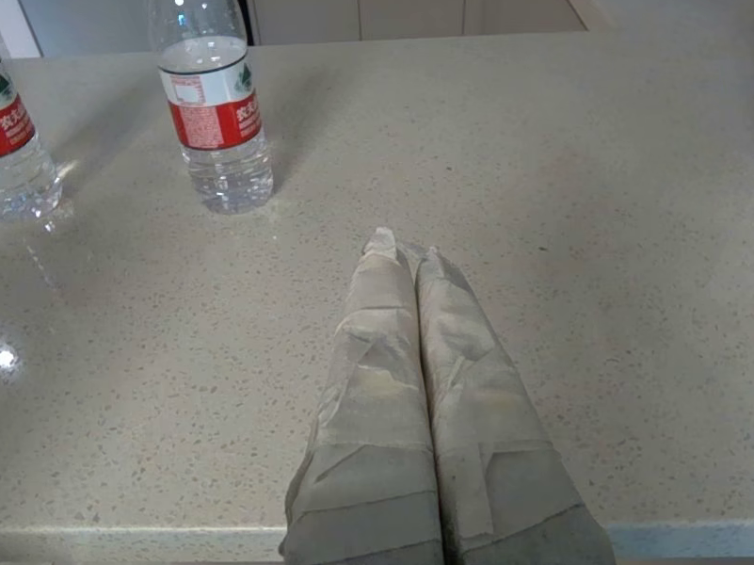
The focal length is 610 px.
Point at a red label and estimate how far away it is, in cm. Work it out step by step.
Pixel: (221, 125)
Endpoints: (175, 128), (260, 118)
Apparent size = √((260 − 175)² + (128 − 118)²) = 86 px
Real size ≈ 6.0 cm
Distance = focal length × real size / apparent size = 610 × 6.0 / 86 = 42.6 cm
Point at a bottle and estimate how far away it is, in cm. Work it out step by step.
Pixel: (196, 24)
Endpoints: (167, 98), (251, 82)
Apparent size = √((251 − 167)² + (98 − 82)²) = 86 px
Real size ≈ 5.8 cm
Distance = focal length × real size / apparent size = 610 × 5.8 / 86 = 41.1 cm
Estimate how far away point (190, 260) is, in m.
0.440
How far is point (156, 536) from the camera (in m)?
0.300
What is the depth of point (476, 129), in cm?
54.8
